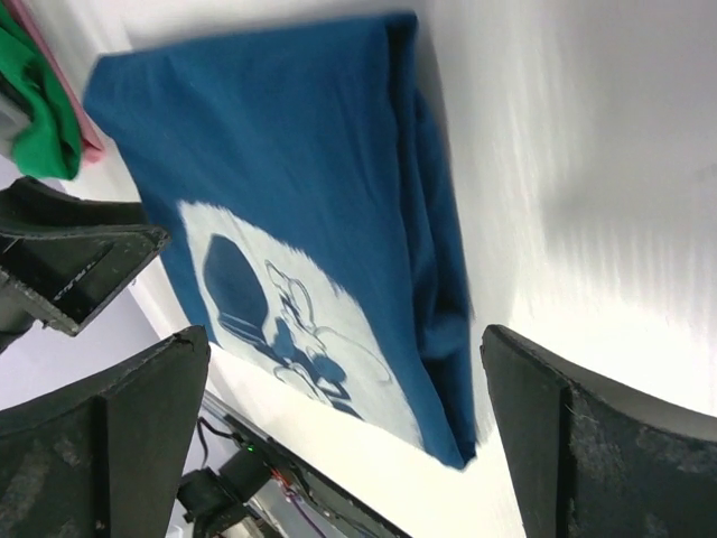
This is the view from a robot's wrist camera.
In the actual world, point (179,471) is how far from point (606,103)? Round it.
About 6 inches.
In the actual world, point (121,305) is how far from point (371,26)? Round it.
About 31 inches.
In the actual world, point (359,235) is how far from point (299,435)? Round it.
About 16 inches.
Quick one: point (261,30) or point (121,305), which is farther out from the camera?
Point (121,305).
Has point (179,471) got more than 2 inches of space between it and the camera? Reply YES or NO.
YES.
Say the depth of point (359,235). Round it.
About 7 inches.
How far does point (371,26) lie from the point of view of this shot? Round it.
About 6 inches.
